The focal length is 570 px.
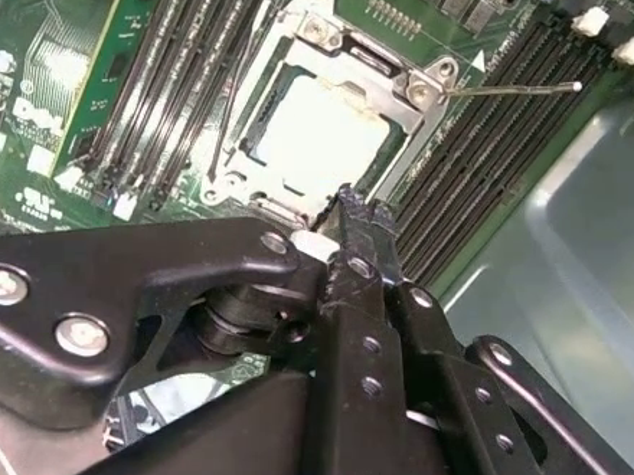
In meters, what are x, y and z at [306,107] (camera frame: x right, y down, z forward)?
(-0.004, -0.050, 0.222)

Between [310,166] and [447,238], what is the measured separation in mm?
73

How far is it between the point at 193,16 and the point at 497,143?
0.13 metres

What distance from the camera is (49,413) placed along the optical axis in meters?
0.07

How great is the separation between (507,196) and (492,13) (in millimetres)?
77

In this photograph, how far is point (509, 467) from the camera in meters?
0.08

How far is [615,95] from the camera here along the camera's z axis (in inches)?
8.94

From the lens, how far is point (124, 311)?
2.97 inches

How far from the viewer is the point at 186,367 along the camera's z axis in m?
0.10

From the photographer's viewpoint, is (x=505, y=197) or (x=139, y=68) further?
(x=505, y=197)

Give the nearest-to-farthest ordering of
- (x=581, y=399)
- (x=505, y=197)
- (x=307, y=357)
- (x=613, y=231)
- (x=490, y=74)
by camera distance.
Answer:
(x=307, y=357) → (x=581, y=399) → (x=613, y=231) → (x=490, y=74) → (x=505, y=197)

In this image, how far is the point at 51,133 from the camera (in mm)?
233

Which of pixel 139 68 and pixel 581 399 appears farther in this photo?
pixel 139 68

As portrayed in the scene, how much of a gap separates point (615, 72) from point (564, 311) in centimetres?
9.6

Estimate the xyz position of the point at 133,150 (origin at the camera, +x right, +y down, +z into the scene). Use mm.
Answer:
(-75, -35, 233)

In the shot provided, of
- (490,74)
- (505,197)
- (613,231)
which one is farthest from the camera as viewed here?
(505,197)

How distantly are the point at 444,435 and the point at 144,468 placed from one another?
4.8 cm

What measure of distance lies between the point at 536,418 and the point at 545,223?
0.15 meters

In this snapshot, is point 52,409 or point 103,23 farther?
point 103,23

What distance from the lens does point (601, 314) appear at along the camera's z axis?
186mm

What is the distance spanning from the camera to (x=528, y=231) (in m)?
0.24

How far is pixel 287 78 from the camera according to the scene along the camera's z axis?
22.0 centimetres

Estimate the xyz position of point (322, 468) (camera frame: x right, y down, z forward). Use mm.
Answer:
(1, 26, 64)
